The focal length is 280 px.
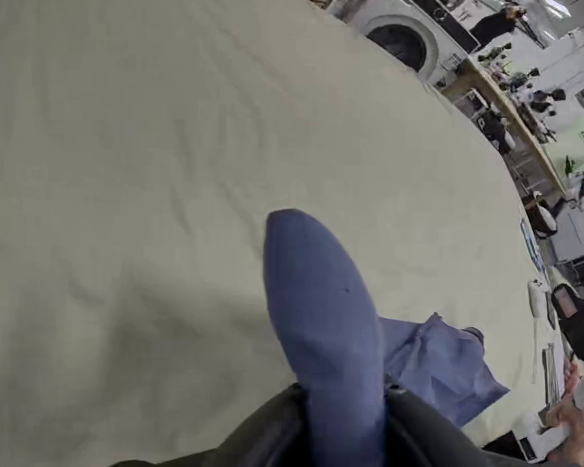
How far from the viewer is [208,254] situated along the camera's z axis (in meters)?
0.256

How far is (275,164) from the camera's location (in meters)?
0.348

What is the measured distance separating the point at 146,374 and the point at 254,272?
137mm

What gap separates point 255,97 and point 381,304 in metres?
0.337

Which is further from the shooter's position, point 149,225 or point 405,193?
point 405,193

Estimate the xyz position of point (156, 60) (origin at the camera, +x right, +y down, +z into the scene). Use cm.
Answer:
(-18.8, -22.5, 30.8)

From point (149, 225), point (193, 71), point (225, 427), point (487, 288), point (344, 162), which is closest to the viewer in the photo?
point (225, 427)

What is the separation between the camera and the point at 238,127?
34.0cm

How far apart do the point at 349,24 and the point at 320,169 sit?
1.189m

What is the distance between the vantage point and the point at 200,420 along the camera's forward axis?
0.628 ft

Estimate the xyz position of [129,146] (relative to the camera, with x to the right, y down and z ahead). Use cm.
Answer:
(-16.5, -8.6, 25.1)

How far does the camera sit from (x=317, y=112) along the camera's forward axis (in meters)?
0.454

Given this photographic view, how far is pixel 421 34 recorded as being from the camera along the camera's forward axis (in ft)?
3.481

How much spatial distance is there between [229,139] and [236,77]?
0.429 feet

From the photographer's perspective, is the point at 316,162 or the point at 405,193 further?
the point at 405,193

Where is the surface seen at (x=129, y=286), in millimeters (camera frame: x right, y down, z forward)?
(-135, 41, 209)

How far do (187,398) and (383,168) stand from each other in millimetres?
467

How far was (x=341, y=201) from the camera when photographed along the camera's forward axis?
0.386 m

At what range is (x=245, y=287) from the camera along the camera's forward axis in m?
0.262

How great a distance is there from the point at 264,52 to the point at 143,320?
1.552 feet

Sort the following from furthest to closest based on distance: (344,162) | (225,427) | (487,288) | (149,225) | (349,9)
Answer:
(349,9), (487,288), (344,162), (149,225), (225,427)

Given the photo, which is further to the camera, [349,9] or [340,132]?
[349,9]

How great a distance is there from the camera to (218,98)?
34.2 centimetres
